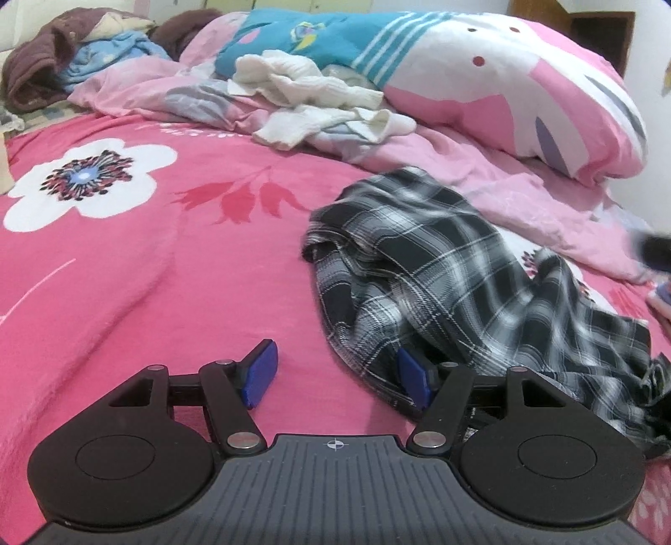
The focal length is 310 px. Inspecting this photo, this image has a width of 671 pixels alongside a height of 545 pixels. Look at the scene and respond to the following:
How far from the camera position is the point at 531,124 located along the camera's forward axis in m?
0.459

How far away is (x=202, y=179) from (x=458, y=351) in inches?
12.02

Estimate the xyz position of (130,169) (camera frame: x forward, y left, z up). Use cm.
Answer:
(29.4, 24.3, 12.2)

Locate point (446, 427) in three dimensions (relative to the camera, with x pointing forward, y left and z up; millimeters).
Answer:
(65, -26, -36)

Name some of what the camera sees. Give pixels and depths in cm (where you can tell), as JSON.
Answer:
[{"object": "brown garment", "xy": [37, 71]}, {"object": "black-and-white plaid garment", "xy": [441, 273]}, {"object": "rumpled pink quilt", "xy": [524, 97], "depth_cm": 42.8}, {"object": "light blue cloth", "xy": [109, 53]}, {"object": "pink flowered bedsheet", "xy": [125, 250], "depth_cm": 19.0}]

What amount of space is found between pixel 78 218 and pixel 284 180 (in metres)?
0.233

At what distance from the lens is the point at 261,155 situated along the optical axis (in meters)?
0.408

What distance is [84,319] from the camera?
13.2 centimetres

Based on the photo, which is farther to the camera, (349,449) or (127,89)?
(127,89)

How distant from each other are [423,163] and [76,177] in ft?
1.498

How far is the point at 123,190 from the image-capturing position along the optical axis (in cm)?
25.7

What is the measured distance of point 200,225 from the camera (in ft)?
0.796

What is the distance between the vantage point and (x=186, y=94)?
0.449 m

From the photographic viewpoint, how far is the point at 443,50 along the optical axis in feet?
1.440

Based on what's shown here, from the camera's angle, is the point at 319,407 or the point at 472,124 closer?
the point at 319,407

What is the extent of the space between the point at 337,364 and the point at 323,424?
0.124ft

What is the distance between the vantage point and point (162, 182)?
287 mm
